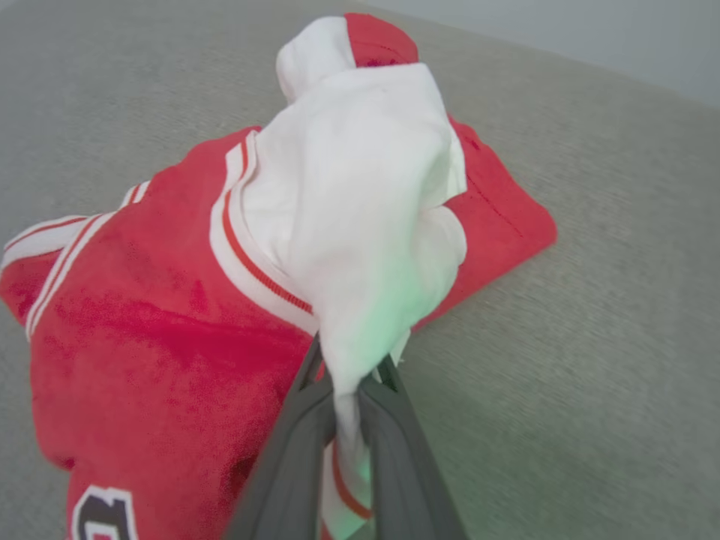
Where in the image do you see the garment, and how far from the camera (in metres)?
Answer: <163, 316>, 0.119 m
Judge whether the point at <12, 262> lies more than 0.25 m away from the camera. (yes/no)
Answer: no
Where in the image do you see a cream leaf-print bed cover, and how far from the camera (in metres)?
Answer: I can't find the cream leaf-print bed cover in this picture.
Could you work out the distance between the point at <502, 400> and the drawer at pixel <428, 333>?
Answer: I'd need a view that shows the drawer, and this one doesn't.
